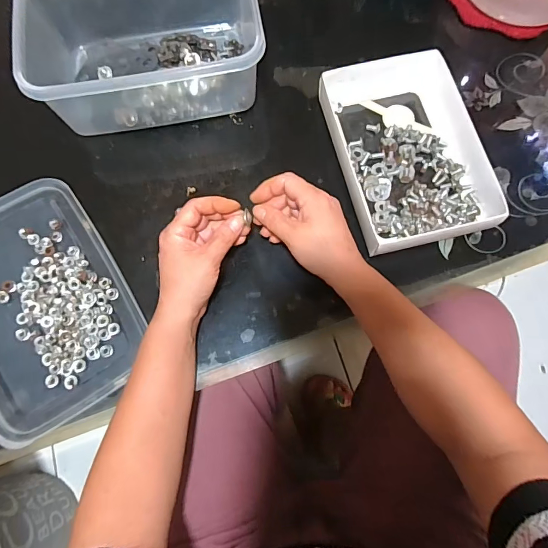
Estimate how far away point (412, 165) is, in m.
0.42
